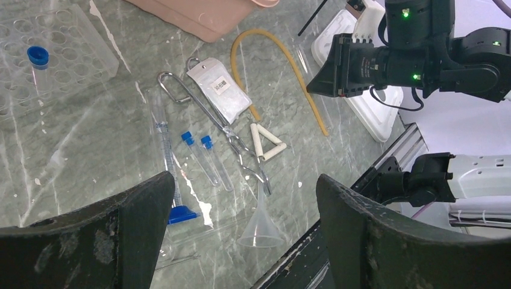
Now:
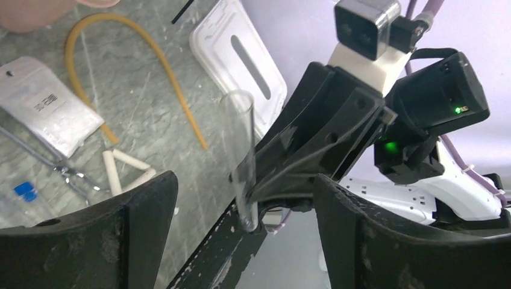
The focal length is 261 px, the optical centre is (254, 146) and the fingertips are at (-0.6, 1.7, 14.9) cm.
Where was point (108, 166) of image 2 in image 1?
[254, 135]
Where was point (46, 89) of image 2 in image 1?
[220, 77]
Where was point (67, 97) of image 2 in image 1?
[231, 83]
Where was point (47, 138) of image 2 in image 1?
[219, 109]
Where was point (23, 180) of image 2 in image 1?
[205, 134]
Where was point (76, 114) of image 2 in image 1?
[236, 95]
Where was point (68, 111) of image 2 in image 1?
[232, 92]
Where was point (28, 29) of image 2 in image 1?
[213, 40]
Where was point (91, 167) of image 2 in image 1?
[242, 135]
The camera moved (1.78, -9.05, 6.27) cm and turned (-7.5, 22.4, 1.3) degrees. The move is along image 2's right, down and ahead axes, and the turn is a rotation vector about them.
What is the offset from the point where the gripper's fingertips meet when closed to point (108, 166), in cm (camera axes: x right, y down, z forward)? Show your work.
Same point in image 1: (254, 135)
Lens distortion: small
With the camera's turn undone = (254, 135) rotated by (7.5, -22.4, -1.3) degrees = (145, 99)
Parallax in y = 99 − 166 = -67 px
Pixels from centre = 99 − 146 = -47 px
Depth = (focal length × move down − pixels from centre × move ahead) ÷ parallax = (261 × (-9.05) − (-47) × 6.27) ÷ (-67) = (-2362.05 − (-294.69)) ÷ (-67) = -2067.36 ÷ (-67) = 30.9 cm
Right of the camera ≈ -17.5 cm
Down from the camera ≈ 2.4 cm
From the fingertips = (right, down, depth) − fingertips = (-17.5, 2.4, 30.9) − (-0.6, 1.7, 14.9) = (-16.9, 0.7, 16.0) cm
Between the fingers? no
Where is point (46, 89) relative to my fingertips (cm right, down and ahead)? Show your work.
Same point in image 1: (220, 77)
Lens distortion: small
With the camera's turn undone = (220, 77) rotated by (7.5, -22.4, -1.3) degrees = (97, 27)
Parallax in y = 27 − 89 = -62 px
Pixels from centre = 27 − 146 = -119 px
Depth = (focal length × move down − pixels from centre × move ahead) ÷ parallax = (261 × (-9.05) − (-119) × 6.27) ÷ (-62) = (-2362.05 − (-746.13)) ÷ (-62) = -1615.92 ÷ (-62) = 26.1 cm
Right of the camera ≈ -21.2 cm
Down from the camera ≈ -5.7 cm
From the fingertips = (right, down, depth) − fingertips = (-21.2, -5.7, 26.1) − (-0.6, 1.7, 14.9) = (-20.6, -7.4, 11.2) cm
Between the fingers? no
